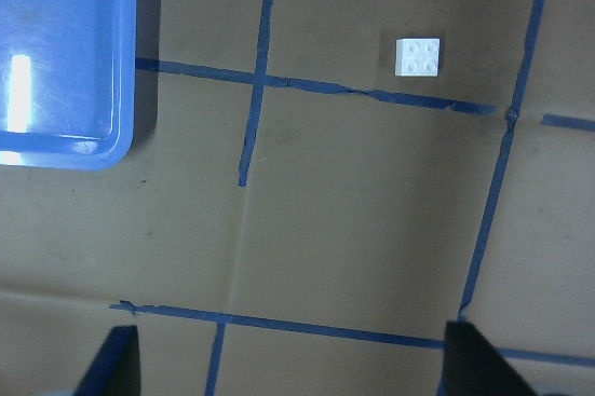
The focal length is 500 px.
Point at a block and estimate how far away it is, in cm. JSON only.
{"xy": [416, 52], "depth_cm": 43.1}
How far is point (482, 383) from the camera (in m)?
0.121
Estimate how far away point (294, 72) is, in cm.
45.1
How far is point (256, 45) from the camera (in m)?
0.446
